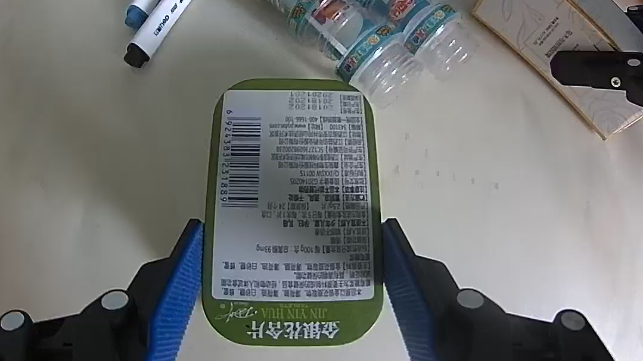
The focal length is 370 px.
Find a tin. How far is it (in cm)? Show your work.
Pixel: (291, 200)
Opposite edges: (205, 212), (379, 212)
Size in the image = 379 - 205 = 174 px
Actual size: about 5.4 cm
Depth = focal length * actual size / size in the image = 370 * 5.4 / 174 = 11.5 cm
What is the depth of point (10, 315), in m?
0.061
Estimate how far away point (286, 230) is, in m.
0.108
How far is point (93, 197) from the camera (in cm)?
13.8
